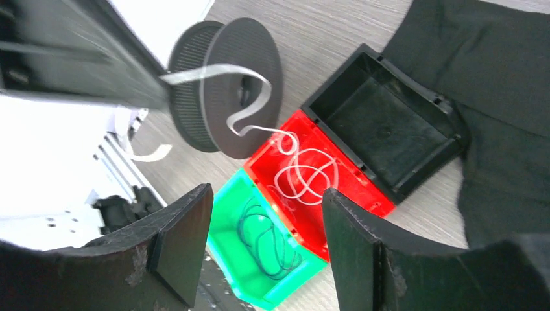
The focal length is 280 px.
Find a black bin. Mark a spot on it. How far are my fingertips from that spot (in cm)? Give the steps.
Where the fingertips would meet: at (265, 192), depth ≈ 14.9 cm
Black bin: at (392, 123), depth ≈ 40.8 cm
Forward = object depth - fingertip depth = 40.8 - 14.9 = 25.9 cm
Right of the fingertips ≈ 18.0 cm
Down from the fingertips ≈ -7.0 cm
Total distance = √(forward² + right² + down²) = √(25.9² + 18.0² + (-7.0)²) = 32.3 cm
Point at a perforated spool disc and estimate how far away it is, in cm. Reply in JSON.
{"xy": [243, 46], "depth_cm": 37.7}
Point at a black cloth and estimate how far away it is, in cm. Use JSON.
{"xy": [468, 45], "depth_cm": 35.8}
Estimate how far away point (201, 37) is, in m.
0.385
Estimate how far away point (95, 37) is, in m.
0.136
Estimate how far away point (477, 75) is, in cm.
35.0
